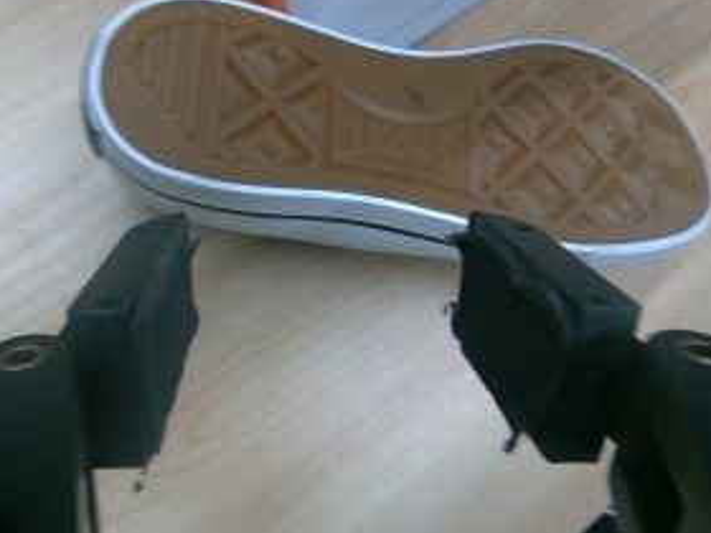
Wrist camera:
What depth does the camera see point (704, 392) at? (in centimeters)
7.0 centimeters
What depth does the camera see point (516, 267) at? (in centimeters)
9.5 centimeters
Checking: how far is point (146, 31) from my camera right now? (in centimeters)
16.7 centimeters
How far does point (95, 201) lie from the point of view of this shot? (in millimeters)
218 millimeters
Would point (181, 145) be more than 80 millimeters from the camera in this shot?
Yes
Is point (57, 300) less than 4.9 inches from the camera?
No
